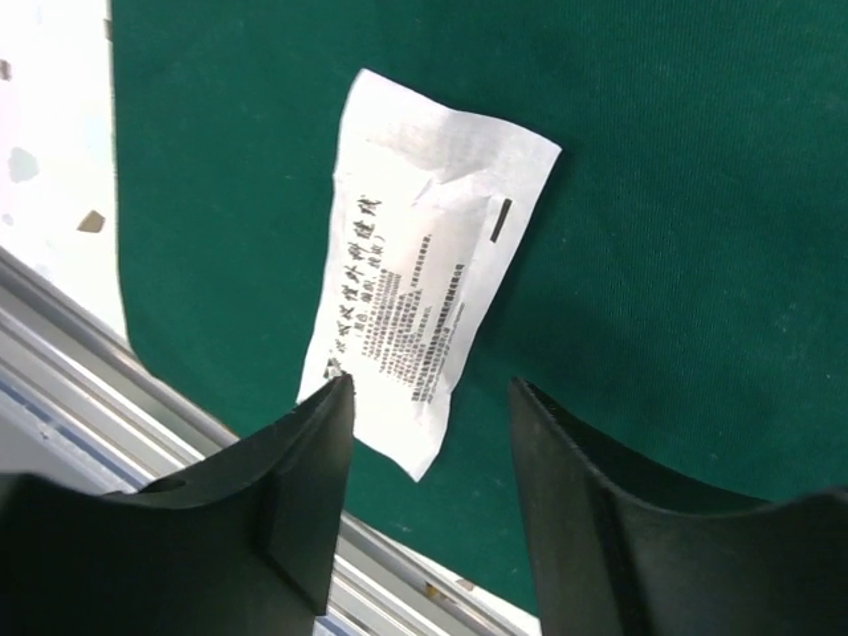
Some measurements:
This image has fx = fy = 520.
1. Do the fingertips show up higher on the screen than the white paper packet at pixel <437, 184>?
No.
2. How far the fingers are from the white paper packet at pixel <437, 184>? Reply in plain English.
The distance separating the white paper packet at pixel <437, 184> from the fingertips is 5.7 centimetres.
